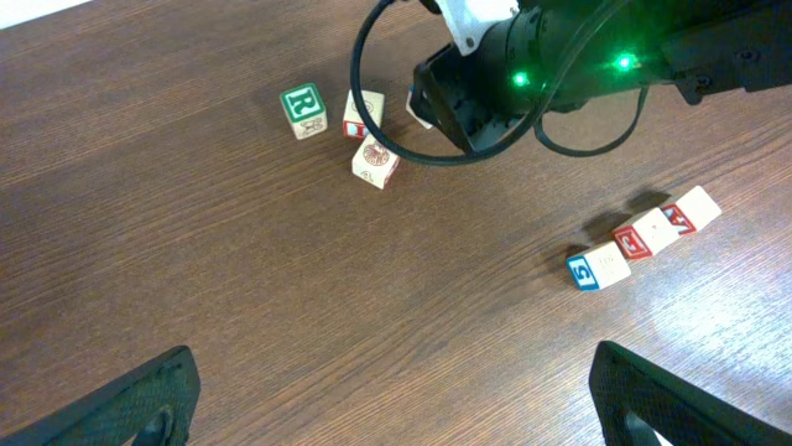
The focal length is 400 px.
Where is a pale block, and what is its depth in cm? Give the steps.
Pixel: (598, 266)
Edge pixels: (574, 278), (623, 256)
Apparent size = √((623 - 574)² + (278 - 256)²) = 54 px
Physical size ≈ 4.1 cm
Distance from the camera = focal length · physical size / apparent size = 400 · 4.1 / 54 = 30.4 cm
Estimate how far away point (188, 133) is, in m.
0.346
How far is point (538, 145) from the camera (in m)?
0.373
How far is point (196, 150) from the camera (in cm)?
34.3
